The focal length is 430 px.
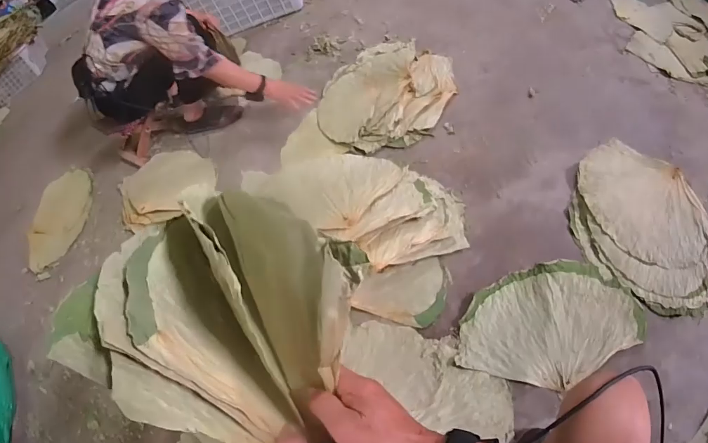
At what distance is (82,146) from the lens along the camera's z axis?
1.822 metres

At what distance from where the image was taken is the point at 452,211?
0.974m

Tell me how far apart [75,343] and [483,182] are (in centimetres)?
97.3

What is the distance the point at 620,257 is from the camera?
796 mm

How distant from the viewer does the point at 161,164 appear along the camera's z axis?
1472 mm

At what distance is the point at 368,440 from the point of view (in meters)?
0.304

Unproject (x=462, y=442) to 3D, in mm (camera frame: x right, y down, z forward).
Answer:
(91, 172, 300)

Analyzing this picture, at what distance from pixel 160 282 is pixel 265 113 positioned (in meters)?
1.212

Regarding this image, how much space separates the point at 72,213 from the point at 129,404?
163.0cm

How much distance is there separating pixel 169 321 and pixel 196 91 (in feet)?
4.220

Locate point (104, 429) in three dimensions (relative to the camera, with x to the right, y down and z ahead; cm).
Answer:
(-64.5, 57.8, 92.2)

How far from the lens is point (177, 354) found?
0.277 m

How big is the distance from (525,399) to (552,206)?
45.1 centimetres

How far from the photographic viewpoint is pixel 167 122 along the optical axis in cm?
153.8

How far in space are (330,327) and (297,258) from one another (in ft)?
0.183

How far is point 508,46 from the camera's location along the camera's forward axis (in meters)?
1.280

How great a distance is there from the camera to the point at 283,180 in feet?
3.743

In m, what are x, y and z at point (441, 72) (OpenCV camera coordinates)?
(0.292, -0.470, 1.311)
